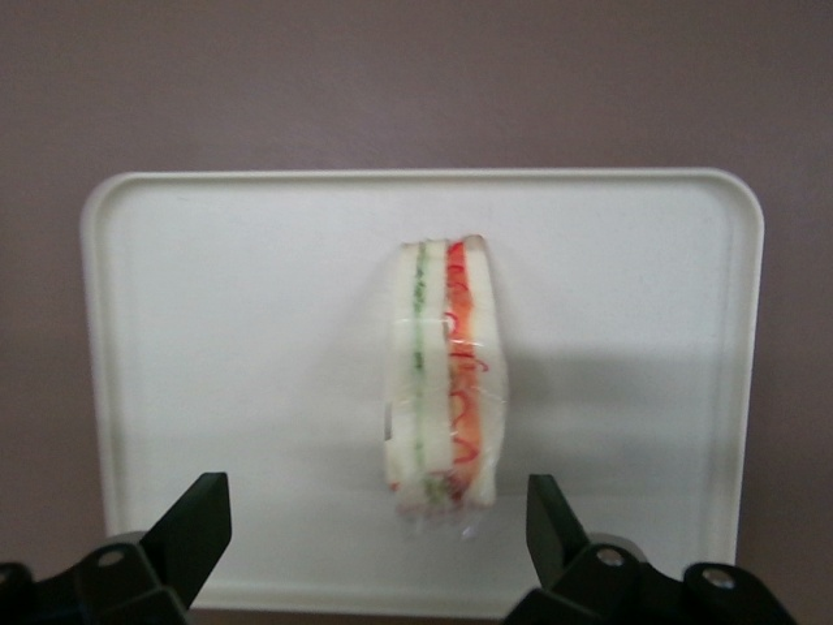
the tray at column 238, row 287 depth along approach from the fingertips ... 142 millimeters
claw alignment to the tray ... 93 millimeters to the left, then 49 millimeters up
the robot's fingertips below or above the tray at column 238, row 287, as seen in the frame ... below
